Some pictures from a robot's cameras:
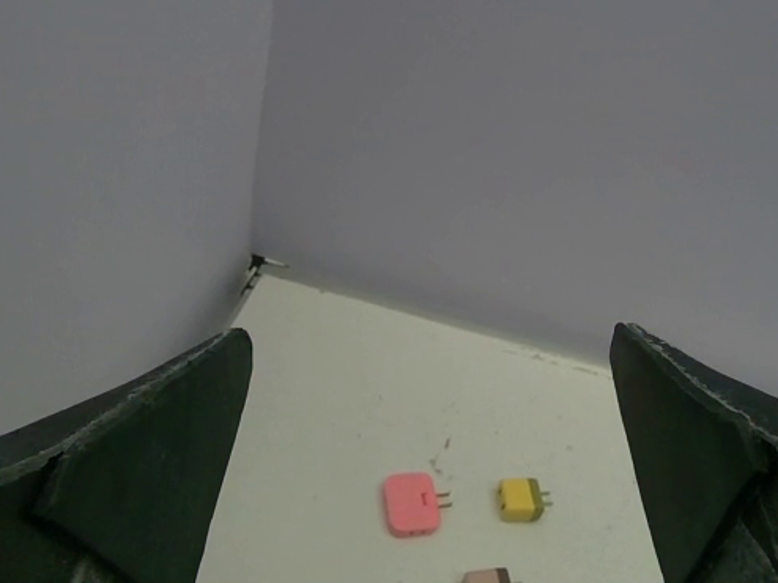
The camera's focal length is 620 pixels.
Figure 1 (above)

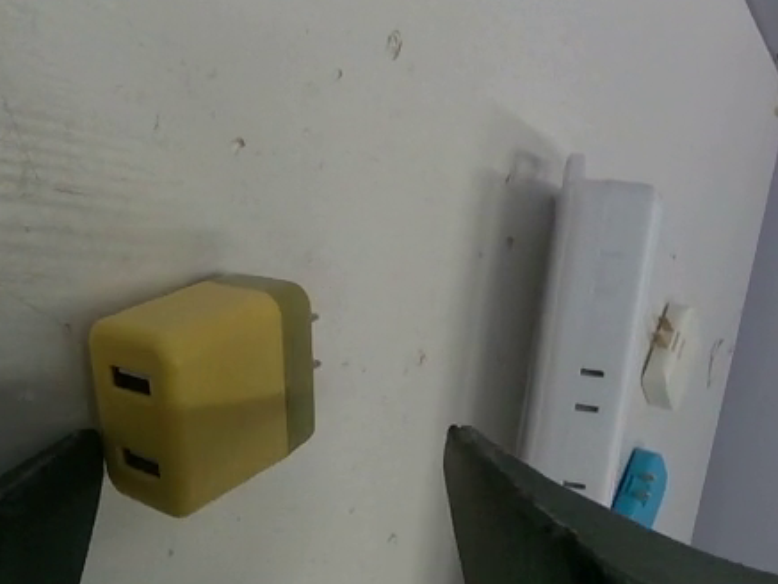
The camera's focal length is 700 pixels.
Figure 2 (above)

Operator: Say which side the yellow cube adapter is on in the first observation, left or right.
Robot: right
